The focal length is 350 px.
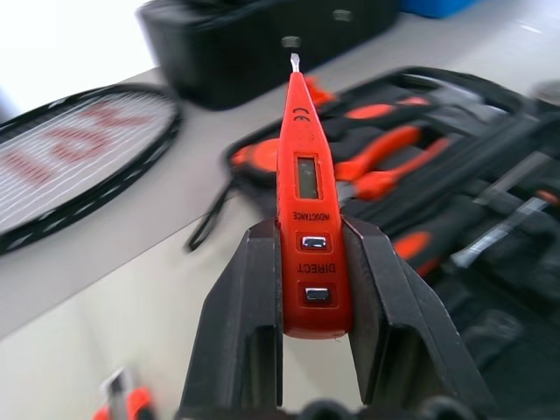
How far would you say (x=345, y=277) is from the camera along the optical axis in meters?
0.080

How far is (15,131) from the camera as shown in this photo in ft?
1.409

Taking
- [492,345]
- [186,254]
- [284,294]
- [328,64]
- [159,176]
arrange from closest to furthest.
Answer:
[284,294] → [492,345] → [186,254] → [159,176] → [328,64]

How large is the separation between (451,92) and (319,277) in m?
0.318

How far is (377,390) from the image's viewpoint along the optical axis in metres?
0.067

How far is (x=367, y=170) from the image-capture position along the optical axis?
26.0 cm

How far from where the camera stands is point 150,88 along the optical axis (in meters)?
0.472

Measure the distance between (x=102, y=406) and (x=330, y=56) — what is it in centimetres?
44.9

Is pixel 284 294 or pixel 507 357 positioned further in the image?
pixel 507 357

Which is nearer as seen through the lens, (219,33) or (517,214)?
(517,214)

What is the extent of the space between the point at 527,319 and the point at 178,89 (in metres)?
0.446

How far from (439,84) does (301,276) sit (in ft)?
1.077

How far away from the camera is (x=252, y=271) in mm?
69

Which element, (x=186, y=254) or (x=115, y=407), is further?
(x=186, y=254)

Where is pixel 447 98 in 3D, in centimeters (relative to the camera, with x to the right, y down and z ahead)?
(15.6, -10.8, 31.9)

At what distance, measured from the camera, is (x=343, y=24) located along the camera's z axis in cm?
45.0

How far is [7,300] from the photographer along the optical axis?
0.254 metres

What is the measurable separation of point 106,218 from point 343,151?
8.38 inches

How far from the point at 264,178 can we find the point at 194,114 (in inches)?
8.45

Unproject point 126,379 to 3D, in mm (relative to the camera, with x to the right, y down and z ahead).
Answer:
(-86, 94, 192)

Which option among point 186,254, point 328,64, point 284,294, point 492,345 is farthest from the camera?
point 328,64

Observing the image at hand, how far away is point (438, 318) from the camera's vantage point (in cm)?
6.2

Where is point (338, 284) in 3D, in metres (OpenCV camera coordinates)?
(0.013, 0.017, 0.079)
